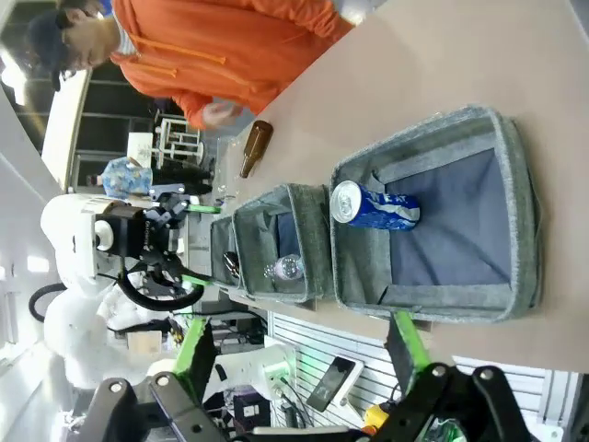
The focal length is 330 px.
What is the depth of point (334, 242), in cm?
49.5
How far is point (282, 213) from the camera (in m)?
0.807
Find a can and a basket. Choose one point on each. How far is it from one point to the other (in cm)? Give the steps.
Can: pixel (373, 205), depth ~ 39.3 cm
Basket: pixel (521, 229), depth ~ 26.0 cm
Gap in the image plane ~ 12.1 cm
Depth gap = 39.3 - 26.0 = 13.3 cm
Total distance = sqrt(gap in the image plane**2 + depth gap**2) = sqrt(12.1**2 + 13.3**2) = 18.0 cm
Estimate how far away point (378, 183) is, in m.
0.514
